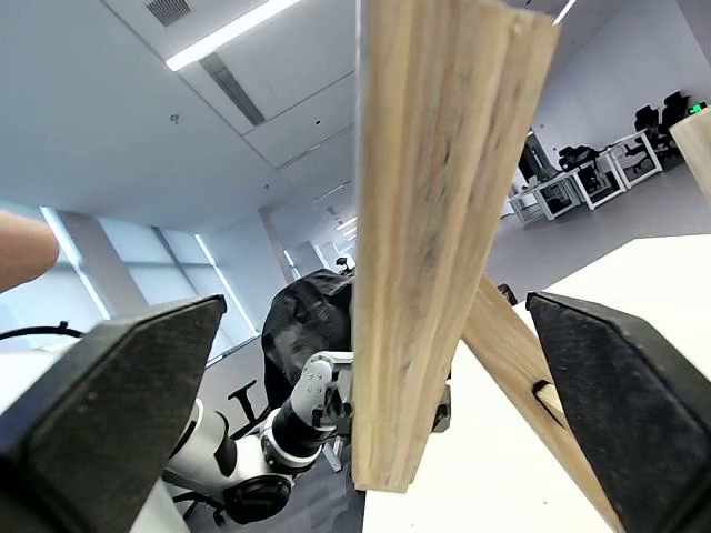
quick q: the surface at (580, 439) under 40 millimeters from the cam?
Nope
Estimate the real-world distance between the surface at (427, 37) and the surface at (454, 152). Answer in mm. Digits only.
22
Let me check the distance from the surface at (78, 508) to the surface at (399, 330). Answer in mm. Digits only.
78
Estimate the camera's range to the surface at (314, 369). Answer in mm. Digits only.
343
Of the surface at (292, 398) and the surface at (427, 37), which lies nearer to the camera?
surface at (427, 37)
